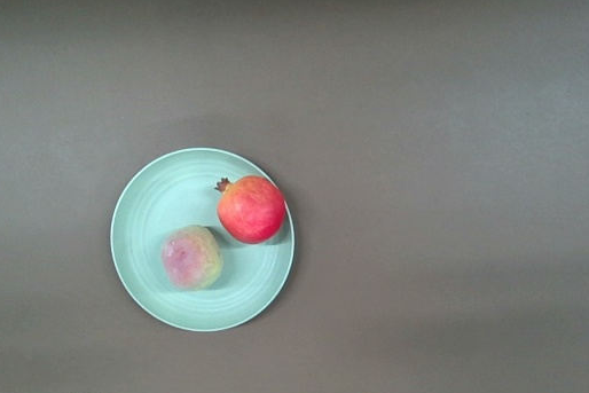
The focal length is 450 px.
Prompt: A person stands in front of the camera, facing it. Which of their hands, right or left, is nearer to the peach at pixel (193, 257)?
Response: right

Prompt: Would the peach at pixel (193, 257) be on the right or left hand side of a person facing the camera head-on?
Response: right

